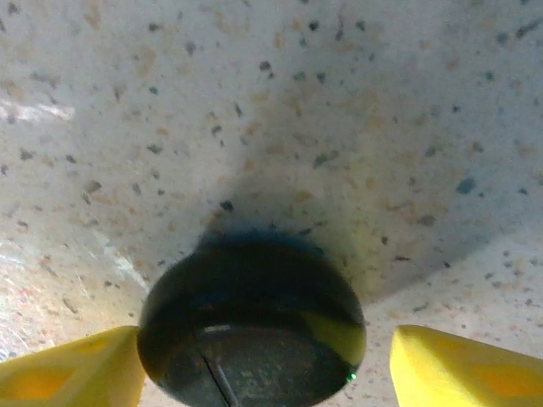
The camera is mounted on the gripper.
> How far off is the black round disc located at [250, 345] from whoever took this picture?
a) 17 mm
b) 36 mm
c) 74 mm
c)
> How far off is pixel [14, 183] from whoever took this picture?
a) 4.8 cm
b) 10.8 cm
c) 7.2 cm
c)
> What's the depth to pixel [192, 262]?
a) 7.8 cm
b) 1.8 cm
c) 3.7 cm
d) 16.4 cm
a)
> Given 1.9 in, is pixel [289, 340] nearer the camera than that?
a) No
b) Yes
a)
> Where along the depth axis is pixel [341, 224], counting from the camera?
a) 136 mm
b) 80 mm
b)
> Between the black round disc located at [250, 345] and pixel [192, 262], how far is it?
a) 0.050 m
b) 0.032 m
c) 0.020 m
c)
